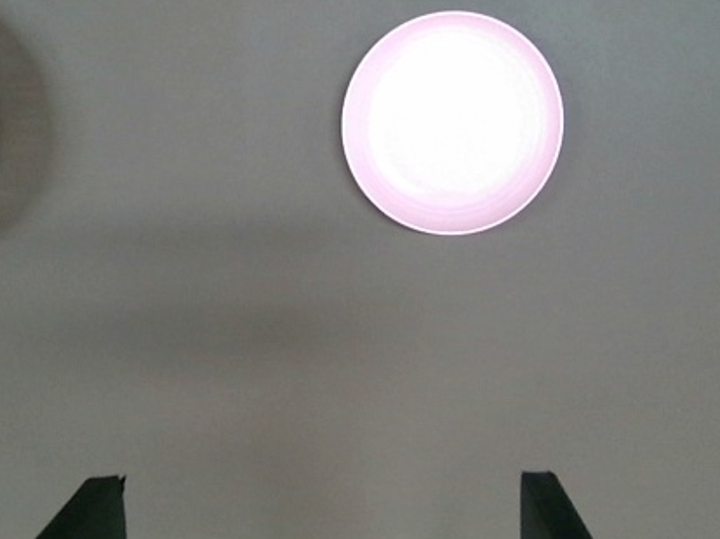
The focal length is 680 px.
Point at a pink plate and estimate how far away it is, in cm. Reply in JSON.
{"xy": [454, 112], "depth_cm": 61.6}
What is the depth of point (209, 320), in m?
0.661
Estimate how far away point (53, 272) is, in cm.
65.4
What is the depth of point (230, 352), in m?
0.667
